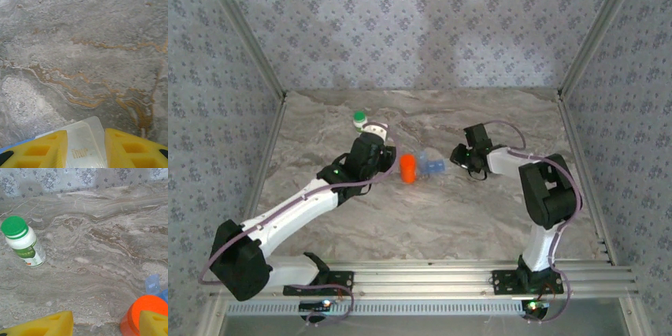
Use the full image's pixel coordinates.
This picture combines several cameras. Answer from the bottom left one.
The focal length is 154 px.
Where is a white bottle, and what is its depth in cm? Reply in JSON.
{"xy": [22, 242], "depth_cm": 26.4}
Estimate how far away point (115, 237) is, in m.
0.383
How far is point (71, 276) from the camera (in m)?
0.326
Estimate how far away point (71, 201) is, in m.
0.451
